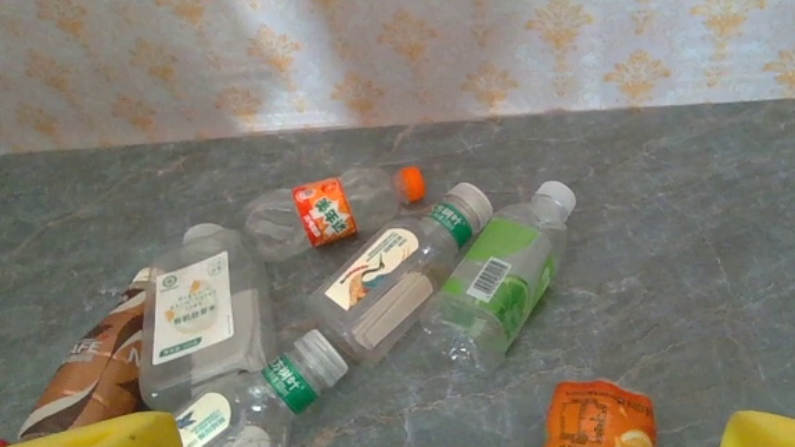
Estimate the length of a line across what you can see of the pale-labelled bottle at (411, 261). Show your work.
True span ≈ 16.6 cm
Opposite edges: (333, 339), (483, 191)
Span in pixels = √((483 − 333)² + (339 − 191)²) = 211 px
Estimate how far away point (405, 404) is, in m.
0.383
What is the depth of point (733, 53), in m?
0.489
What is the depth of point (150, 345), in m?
0.391
